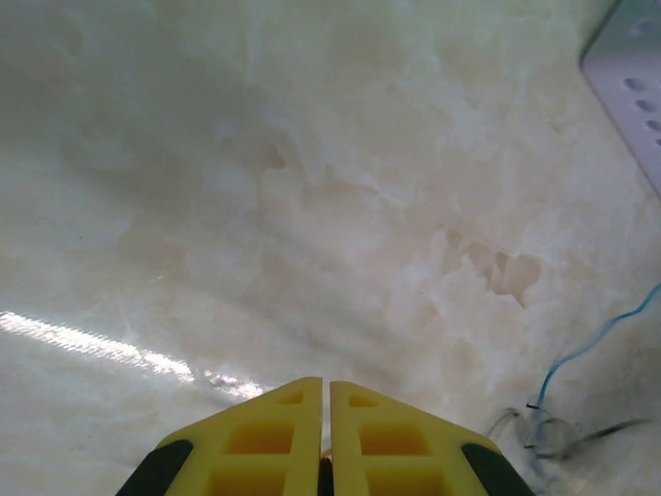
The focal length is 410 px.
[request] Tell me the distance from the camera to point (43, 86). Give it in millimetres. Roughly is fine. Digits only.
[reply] 112
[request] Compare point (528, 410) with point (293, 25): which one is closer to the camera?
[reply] point (293, 25)
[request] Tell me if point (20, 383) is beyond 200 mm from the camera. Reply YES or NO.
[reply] NO
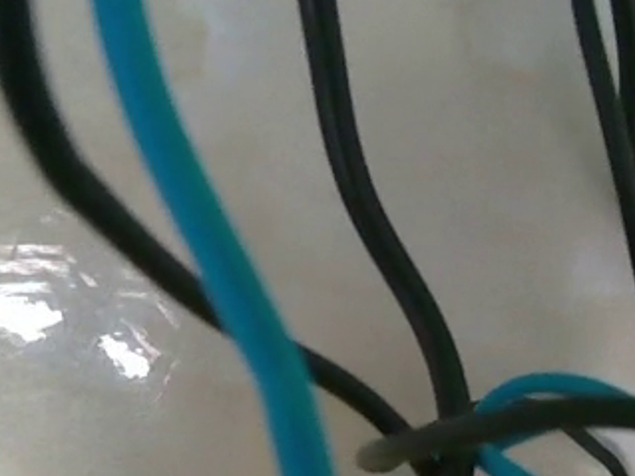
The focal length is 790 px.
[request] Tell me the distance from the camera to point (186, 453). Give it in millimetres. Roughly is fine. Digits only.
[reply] 90
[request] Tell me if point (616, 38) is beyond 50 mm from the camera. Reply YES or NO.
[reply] YES
